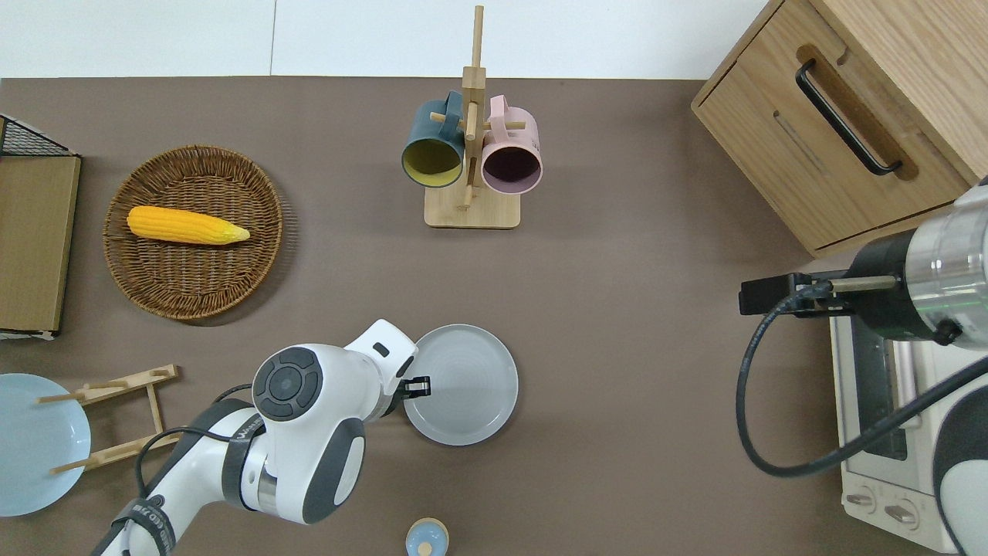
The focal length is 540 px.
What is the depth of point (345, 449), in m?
0.531
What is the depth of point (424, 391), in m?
0.748
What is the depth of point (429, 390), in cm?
74.9
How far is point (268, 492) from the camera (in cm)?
51.2
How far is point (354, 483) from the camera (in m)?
0.568
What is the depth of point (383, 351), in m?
0.644
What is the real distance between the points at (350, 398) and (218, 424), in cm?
13.7
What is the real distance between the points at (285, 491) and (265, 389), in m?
0.100
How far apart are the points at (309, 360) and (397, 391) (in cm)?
20.6
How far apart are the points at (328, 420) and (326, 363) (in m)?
0.056
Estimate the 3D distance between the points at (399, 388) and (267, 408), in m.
0.226
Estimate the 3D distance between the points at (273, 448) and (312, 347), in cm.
9.9
